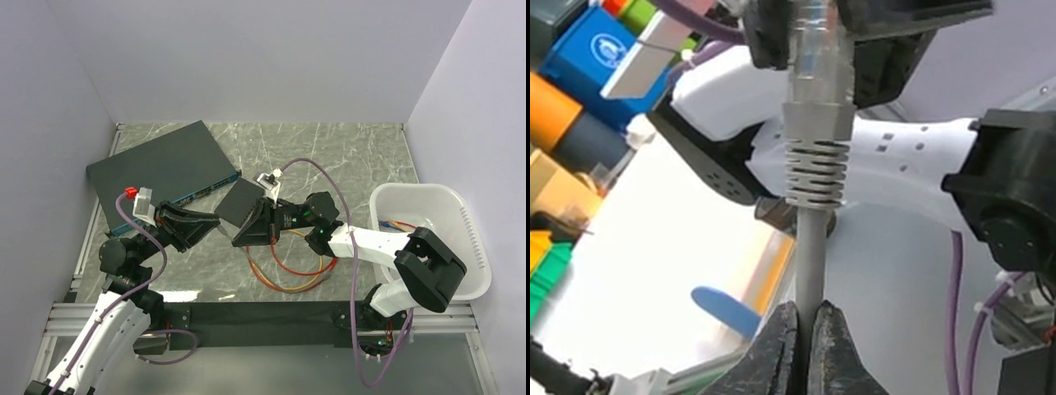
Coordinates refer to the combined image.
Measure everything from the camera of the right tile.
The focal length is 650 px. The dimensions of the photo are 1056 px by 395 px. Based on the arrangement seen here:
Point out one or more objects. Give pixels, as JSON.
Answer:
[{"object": "clear plug", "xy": [812, 21]}]

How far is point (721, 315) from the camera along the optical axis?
92.78 inches

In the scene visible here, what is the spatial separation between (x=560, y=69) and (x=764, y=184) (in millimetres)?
2254

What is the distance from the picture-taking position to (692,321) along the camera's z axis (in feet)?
7.832

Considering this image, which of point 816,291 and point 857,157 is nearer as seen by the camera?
point 816,291

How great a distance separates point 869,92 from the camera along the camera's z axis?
1.111 feet

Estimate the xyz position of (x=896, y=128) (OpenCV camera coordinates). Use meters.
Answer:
(0.074, -0.049, 0.459)

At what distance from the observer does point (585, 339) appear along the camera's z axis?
2.182 meters

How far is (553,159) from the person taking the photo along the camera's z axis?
2.594 m

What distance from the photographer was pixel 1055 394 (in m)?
0.412

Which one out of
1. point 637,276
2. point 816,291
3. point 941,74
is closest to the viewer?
point 816,291

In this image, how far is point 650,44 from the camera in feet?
3.167

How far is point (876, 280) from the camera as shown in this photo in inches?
28.63

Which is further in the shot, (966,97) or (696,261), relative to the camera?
(696,261)

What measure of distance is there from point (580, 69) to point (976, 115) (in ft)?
6.781

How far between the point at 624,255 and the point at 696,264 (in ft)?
0.890

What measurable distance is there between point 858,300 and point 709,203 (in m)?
1.908

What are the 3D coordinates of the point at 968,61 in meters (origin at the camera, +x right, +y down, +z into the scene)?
(0.194, -0.150, 0.713)
